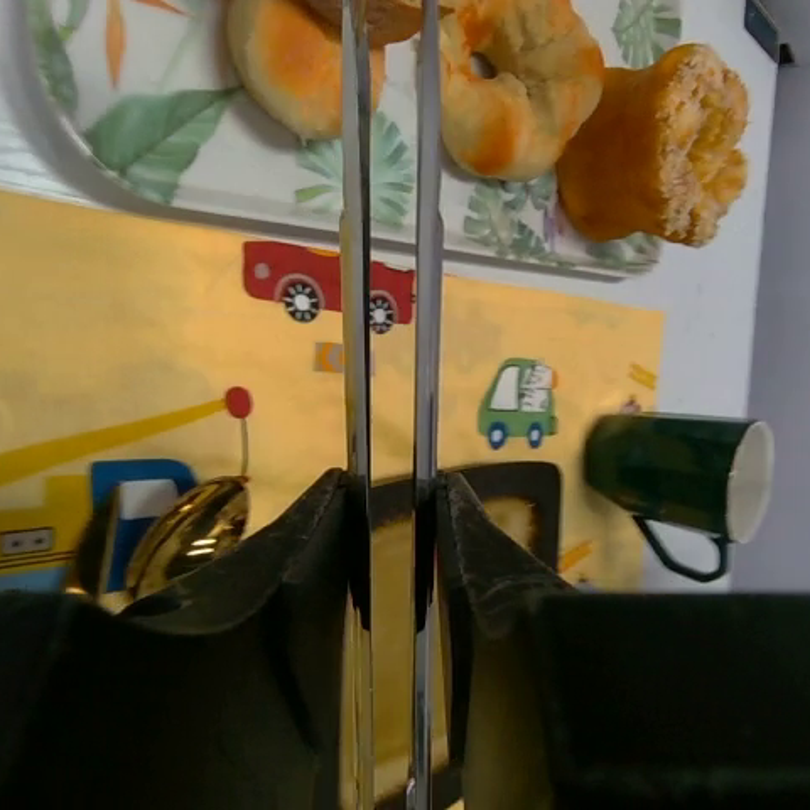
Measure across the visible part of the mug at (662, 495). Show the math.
Real size ≈ 11.7 cm
Endpoints: (595, 490), (767, 504)
Size in pixels = √((767 - 595)² + (504 - 490)²) = 173 px
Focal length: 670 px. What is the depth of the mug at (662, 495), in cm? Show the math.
Depth = focal length · real size / size in pixels = 670 · 11.7 / 173 = 45.3 cm
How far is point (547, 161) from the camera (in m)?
0.35
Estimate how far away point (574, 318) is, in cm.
46.1
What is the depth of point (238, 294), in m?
0.27
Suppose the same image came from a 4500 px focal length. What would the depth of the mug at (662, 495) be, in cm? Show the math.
Depth = focal length · real size / size in pixels = 4500 · 11.7 / 173 = 304.3 cm
